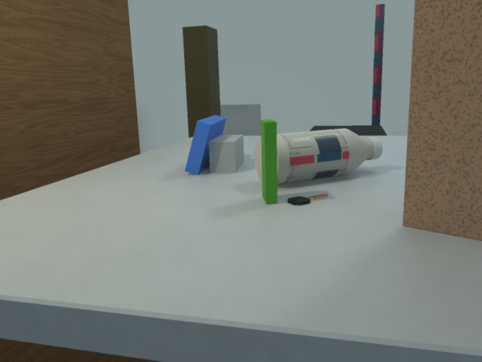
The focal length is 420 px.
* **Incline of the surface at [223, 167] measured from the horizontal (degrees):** 90 degrees
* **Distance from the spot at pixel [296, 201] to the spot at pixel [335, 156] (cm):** 11.7 cm
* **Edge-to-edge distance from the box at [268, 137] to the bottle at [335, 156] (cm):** 2.9 cm
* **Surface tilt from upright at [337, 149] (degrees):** 17 degrees
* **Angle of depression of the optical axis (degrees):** 12 degrees
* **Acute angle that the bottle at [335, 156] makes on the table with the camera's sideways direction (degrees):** 25 degrees
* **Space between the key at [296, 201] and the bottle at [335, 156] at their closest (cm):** 5.2 cm
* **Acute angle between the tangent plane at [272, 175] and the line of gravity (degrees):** 0 degrees
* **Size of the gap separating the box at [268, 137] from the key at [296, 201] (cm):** 1.1 cm
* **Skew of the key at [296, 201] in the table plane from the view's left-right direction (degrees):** 30 degrees
